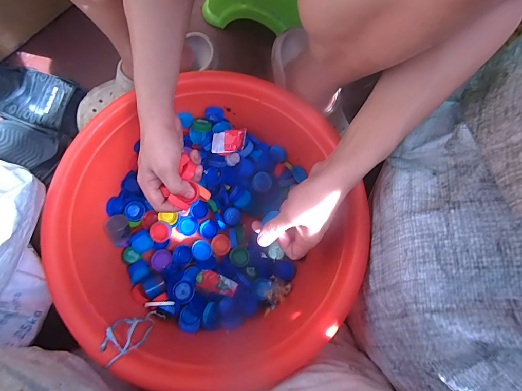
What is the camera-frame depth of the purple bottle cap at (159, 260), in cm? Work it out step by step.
Opposite edges: (161, 249), (161, 271)
Physical size across the line of sight ≈ 3.4 cm
Size in pixels = 271 - 249 = 22 px
Focal length ≈ 310 px
Distance = focal length · physical size / size in pixels = 310 · 3.4 / 22 = 47.9 cm
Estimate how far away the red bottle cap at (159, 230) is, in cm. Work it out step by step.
Opposite edges: (148, 231), (171, 231)
Physical size across the line of sight ≈ 3.5 cm
Size in pixels = 171 - 148 = 23 px
Distance = focal length · physical size / size in pixels = 310 · 3.5 / 23 = 47.2 cm
